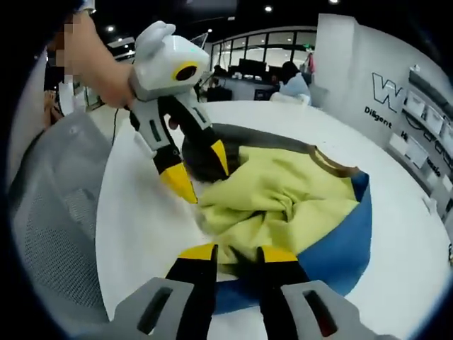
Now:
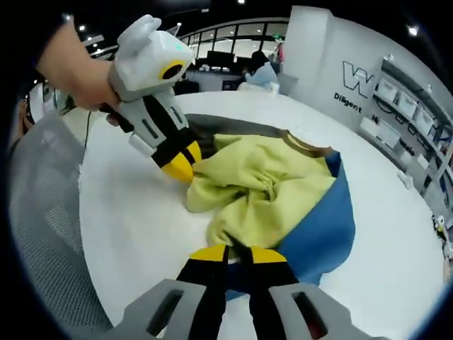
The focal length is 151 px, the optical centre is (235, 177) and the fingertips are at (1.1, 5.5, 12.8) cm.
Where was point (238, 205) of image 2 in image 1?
[252, 222]
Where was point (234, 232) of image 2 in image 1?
[241, 249]
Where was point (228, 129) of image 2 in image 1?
[253, 141]
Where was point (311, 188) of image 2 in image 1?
[330, 211]
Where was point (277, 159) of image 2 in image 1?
[301, 177]
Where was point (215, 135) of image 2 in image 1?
[240, 147]
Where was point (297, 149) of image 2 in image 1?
[323, 166]
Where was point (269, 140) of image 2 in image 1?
[294, 156]
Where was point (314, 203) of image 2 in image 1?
[331, 227]
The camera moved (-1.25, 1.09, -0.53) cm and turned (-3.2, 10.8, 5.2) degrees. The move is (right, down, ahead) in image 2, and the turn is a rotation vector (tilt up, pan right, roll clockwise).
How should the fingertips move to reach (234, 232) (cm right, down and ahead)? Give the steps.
In image 1: (241, 249)
Lens distortion: small
Without the rotation = (241, 249) rotated by (3.2, -10.8, -5.2) degrees = (219, 240)
Shift in x = 219 - 234 = -15 px
Pixels from centre = 219 - 235 = -16 px
Depth = (focal length × move right - pixels from centre × move ahead) / shift = (151 × (-1.25) - (-16) × (-0.53)) / (-15) = (-188.75 - 8.48) / (-15) = -197.23 / (-15) = 13.1 cm
Right of the camera ≈ 0.0 cm
Down from the camera ≈ 5.0 cm
From the fingertips = (right, down, depth) - fingertips = (0.0, 5.0, 13.1) - (1.1, 5.5, 12.8) = (-1.1, -0.5, 0.3) cm
If I closed now, would that point be between the fingertips? yes
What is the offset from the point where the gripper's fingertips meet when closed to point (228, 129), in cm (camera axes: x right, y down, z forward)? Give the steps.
In image 1: (253, 141)
Lens distortion: small
Without the rotation = (253, 141) rotated by (3.2, -10.8, -5.2) degrees = (221, 132)
Shift in x = 221 - 228 = -7 px, too small to triangulate
Estimated depth ≈ 33.4 cm
Right of the camera ≈ -1.4 cm
Down from the camera ≈ -11.1 cm
From the fingertips = (right, down, depth) - fingertips = (-1.4, -11.1, 33.4) - (1.1, 5.5, 12.8) = (-2.5, -16.6, 20.6) cm
If I closed now, would that point be between the fingertips? no
